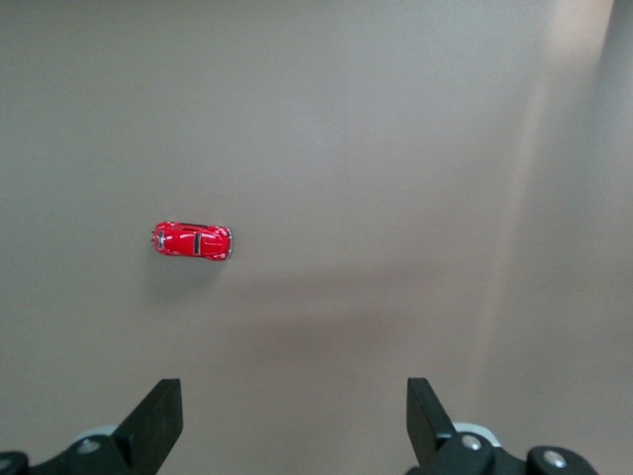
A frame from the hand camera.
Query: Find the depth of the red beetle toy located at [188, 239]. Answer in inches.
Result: 20.0
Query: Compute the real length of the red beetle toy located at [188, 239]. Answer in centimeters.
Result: 10.4
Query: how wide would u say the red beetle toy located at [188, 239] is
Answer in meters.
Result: 0.044
